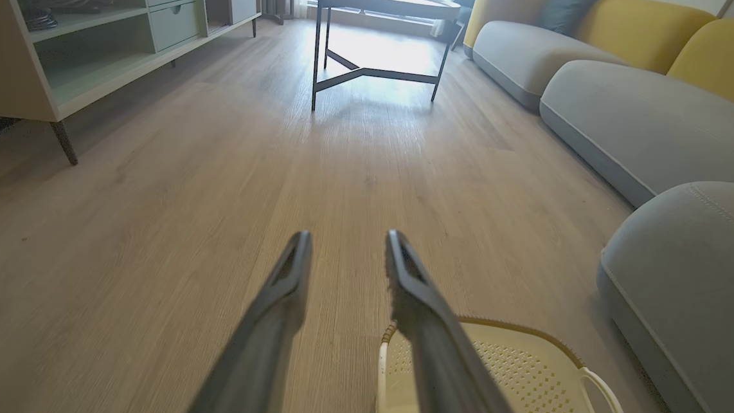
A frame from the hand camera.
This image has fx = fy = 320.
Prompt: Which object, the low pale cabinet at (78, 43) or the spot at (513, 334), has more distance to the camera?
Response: the low pale cabinet at (78, 43)

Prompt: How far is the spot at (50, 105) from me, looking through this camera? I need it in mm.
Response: 744 millimetres

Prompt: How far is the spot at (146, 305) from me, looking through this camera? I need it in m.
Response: 0.584 metres

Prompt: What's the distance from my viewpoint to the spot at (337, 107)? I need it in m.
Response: 1.438 metres

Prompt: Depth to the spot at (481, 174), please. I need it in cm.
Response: 114.0 centimetres

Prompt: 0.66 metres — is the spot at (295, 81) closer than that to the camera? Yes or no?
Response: no

